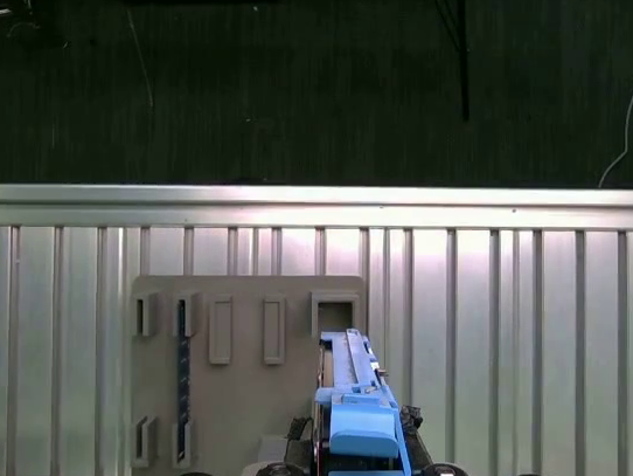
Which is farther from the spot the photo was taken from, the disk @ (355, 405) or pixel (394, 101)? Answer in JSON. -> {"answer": "pixel (394, 101)"}
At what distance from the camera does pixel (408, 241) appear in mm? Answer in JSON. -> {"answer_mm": 416}
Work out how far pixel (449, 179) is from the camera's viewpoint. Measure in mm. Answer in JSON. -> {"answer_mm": 1191}
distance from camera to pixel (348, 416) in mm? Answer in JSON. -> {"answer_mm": 130}
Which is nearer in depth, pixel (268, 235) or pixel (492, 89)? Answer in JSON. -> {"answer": "pixel (268, 235)"}
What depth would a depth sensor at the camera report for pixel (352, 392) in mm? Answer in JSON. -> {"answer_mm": 159}
